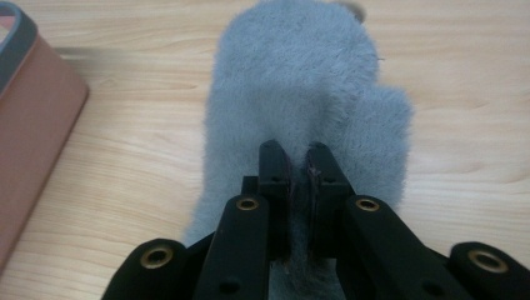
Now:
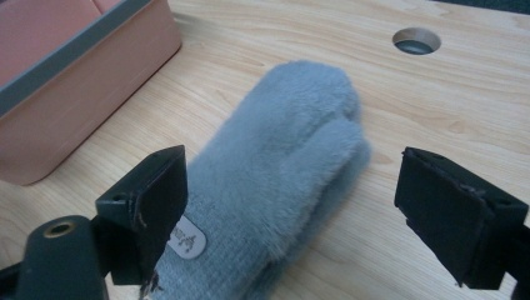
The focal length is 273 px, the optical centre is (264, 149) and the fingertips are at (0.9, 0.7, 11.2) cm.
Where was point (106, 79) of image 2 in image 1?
[8, 170]
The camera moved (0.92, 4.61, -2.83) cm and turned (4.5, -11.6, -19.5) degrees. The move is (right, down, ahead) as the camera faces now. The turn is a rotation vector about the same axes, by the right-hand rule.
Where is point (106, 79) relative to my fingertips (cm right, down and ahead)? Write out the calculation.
In image 1: (8, 170)
Lens distortion: small
Corrected for the turn = (8, 170) rotated by (-4.5, 11.6, 19.5) degrees = (99, 121)
Parallax in y = 121 - 79 = 42 px
Pixels from centre = 121 - 149 = -28 px
Depth = (focal length * move down - pixels from centre * move ahead) / parallax = (273 * 4.61 - (-28) * (-2.83)) / 42 = (1258.53 - 79.24) / 42 = 1179.29 / 42 = 28.1 cm
Right of the camera: about -16.4 cm
Down from the camera: about -7.3 cm
Offset = (right, down, depth) - fingertips = (-16.4, -7.3, 28.1) - (0.9, 0.7, 11.2) = (-17.3, -8.0, 16.9) cm
Between the fingers? no
